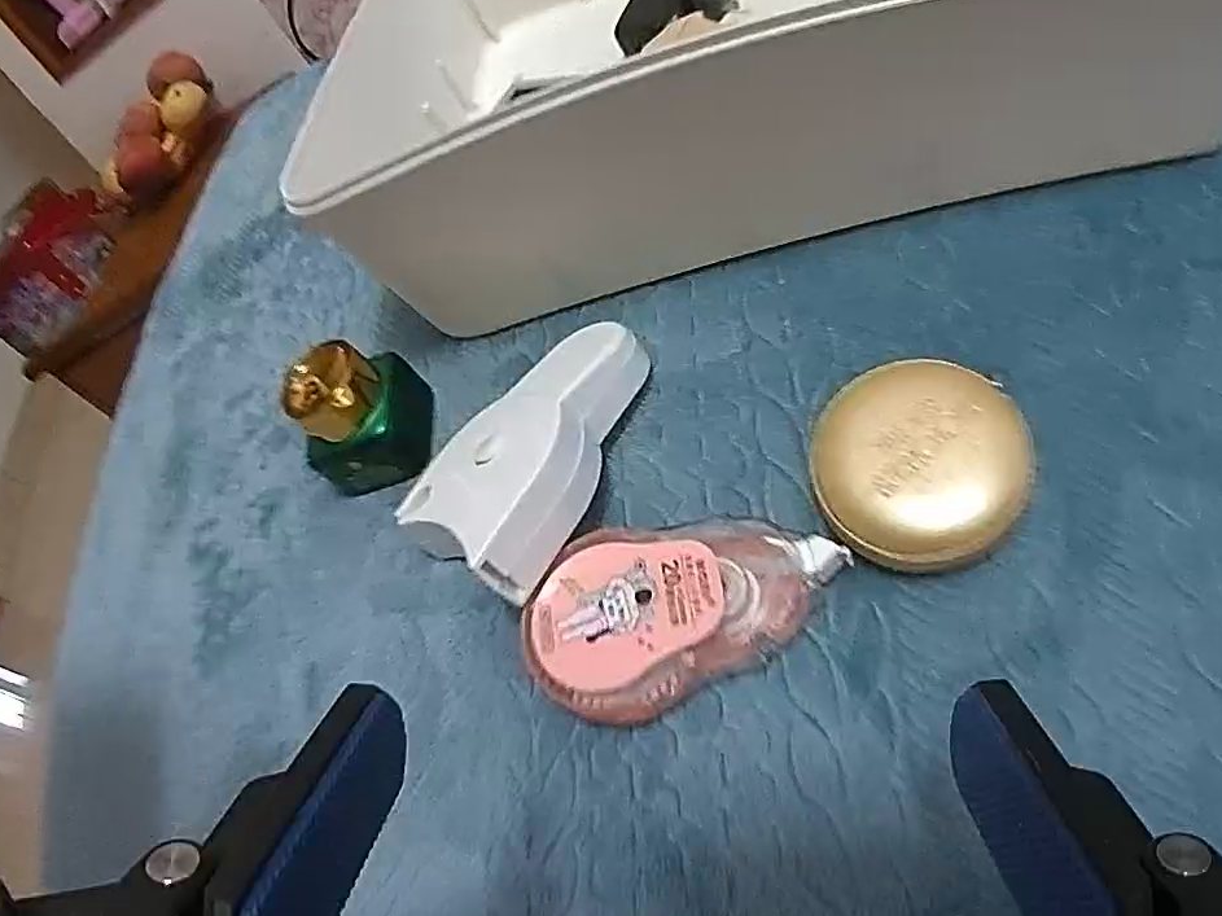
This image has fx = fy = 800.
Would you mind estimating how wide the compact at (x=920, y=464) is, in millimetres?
Looks like 53 mm.
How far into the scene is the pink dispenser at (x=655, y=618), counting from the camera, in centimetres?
Maybe 17.8 cm.
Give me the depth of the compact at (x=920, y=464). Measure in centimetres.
Approximately 17.5 cm.
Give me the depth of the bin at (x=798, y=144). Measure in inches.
Estimated at 7.9 in.
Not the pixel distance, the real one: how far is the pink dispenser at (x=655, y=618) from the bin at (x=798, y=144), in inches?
Looks like 5.0 in.
